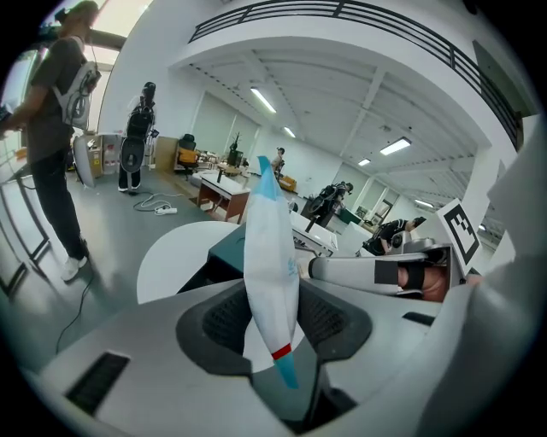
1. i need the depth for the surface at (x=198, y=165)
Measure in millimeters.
approximately 3595 mm
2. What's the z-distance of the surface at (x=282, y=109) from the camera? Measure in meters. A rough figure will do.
approximately 3.53 m
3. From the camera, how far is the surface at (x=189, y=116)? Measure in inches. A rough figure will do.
approximately 110 in
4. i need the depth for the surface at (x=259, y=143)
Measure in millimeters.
approximately 6168 mm
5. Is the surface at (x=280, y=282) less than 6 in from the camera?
yes
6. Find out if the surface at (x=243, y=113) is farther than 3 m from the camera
yes
